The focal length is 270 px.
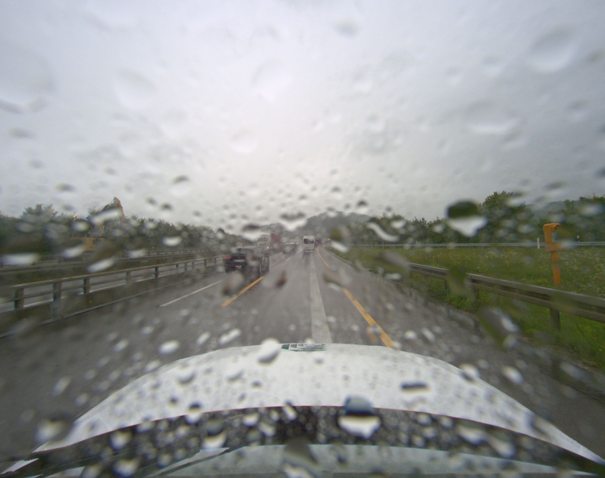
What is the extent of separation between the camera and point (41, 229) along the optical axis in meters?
39.4

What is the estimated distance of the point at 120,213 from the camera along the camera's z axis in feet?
123

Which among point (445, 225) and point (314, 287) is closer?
point (314, 287)

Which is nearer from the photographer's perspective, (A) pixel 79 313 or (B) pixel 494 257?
(A) pixel 79 313

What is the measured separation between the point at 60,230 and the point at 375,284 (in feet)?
170

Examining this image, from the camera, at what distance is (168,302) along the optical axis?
7.34 m

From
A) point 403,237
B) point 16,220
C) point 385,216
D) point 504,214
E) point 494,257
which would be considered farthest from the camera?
point 385,216

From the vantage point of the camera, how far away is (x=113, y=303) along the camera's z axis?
6.91 metres

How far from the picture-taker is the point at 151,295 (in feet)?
28.5

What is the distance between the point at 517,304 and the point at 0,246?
5022 centimetres

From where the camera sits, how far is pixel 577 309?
3.84 m

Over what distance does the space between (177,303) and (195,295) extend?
1085mm

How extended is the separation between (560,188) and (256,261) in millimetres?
11320

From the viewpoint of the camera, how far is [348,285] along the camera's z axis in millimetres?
9728

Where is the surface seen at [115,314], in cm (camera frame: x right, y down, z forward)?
(-522, 206, 756)

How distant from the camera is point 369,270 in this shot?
1502 cm

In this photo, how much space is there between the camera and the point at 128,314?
6.41m

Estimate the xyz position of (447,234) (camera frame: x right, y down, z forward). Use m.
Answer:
(23.64, -0.70, 44.66)

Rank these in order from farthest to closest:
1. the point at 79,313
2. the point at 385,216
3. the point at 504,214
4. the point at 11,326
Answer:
the point at 385,216 → the point at 504,214 → the point at 79,313 → the point at 11,326

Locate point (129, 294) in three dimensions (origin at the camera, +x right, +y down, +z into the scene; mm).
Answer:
(-5007, 1591, 7833)

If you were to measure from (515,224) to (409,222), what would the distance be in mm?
23415

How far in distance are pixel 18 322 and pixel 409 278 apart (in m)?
10.5

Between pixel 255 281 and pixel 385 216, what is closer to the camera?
pixel 255 281
